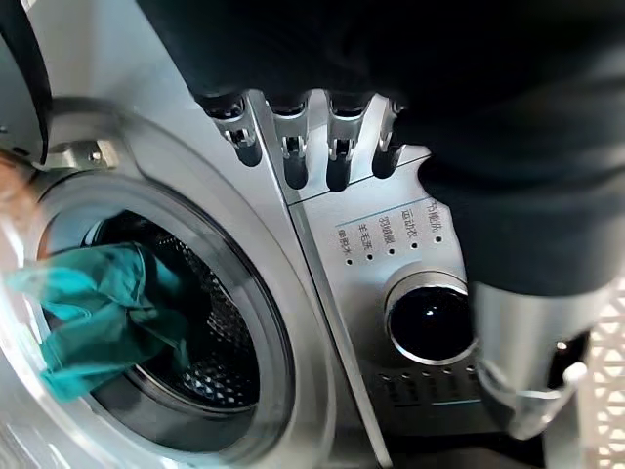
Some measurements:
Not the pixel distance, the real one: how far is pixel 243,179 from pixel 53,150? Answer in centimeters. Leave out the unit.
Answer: 17.2
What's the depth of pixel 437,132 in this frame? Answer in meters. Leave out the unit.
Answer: 0.060
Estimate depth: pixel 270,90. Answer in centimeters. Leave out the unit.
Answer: 7.9
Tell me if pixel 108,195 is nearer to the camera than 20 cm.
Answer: No.
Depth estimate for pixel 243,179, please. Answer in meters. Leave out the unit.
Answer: 0.223
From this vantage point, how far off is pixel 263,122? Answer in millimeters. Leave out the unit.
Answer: 203
